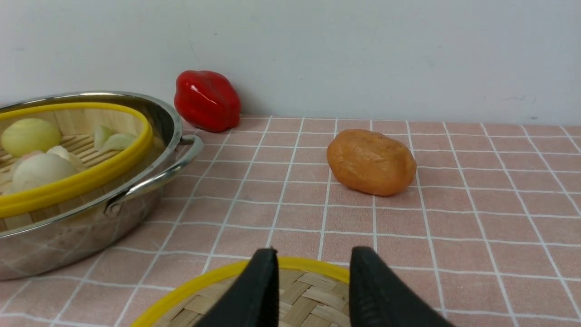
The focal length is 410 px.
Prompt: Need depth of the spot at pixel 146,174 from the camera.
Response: approx. 13.0 inches

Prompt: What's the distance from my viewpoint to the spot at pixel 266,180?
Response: approx. 17.7 inches

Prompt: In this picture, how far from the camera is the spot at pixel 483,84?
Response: approx. 20.3 inches

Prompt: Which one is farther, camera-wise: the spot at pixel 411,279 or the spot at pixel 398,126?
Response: the spot at pixel 398,126

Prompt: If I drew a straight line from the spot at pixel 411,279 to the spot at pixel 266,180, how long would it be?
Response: approx. 7.5 inches

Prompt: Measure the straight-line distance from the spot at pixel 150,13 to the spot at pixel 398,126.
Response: approx. 13.8 inches

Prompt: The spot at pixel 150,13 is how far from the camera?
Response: approx. 20.9 inches

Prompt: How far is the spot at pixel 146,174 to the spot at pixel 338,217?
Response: approx. 7.0 inches

